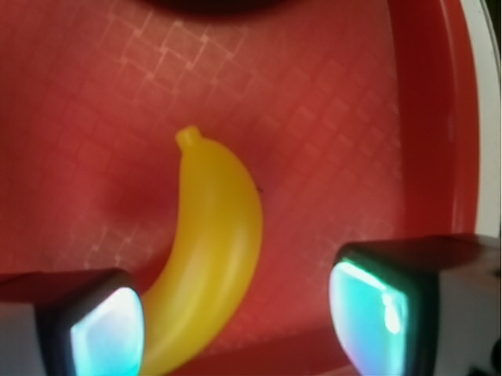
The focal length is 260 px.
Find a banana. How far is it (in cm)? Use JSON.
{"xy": [199, 289], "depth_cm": 6.8}
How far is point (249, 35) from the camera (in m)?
0.07
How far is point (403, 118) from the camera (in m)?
0.08
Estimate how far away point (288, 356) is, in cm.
10.1
